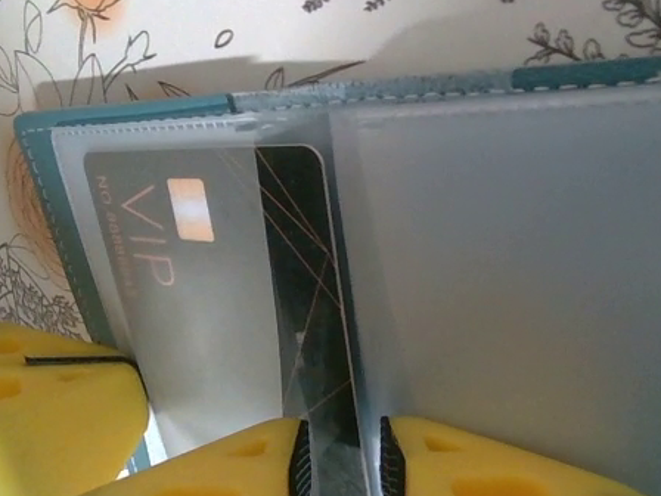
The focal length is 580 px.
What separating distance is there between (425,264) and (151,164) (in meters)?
0.05

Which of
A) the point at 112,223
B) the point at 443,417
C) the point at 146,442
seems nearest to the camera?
the point at 443,417

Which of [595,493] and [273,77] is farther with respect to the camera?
[273,77]

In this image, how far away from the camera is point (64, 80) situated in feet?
0.38

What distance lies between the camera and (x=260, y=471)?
7.2cm

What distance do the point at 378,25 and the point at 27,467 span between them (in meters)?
0.09

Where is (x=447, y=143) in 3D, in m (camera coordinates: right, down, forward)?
(0.015, -0.013, 0.072)

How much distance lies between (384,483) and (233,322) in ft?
0.12

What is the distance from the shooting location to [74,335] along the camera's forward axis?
14.9cm

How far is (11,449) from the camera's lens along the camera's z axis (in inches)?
3.76

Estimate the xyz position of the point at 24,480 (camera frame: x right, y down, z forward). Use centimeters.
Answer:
(-5.1, 3.9, 9.7)

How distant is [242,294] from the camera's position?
0.10 m

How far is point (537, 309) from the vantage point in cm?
7.4

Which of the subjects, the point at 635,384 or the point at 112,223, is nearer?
the point at 635,384

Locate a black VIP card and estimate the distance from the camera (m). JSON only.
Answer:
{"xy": [300, 267], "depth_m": 0.091}

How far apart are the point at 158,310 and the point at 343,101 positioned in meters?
0.06

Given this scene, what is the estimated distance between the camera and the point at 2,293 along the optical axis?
161 millimetres

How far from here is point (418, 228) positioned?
7.8 cm
